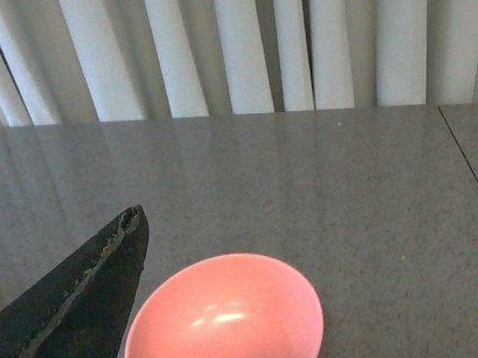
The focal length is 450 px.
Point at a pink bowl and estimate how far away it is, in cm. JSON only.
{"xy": [237, 317], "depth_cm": 36.8}
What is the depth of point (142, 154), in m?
0.641
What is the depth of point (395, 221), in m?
0.465
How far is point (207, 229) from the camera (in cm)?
48.3
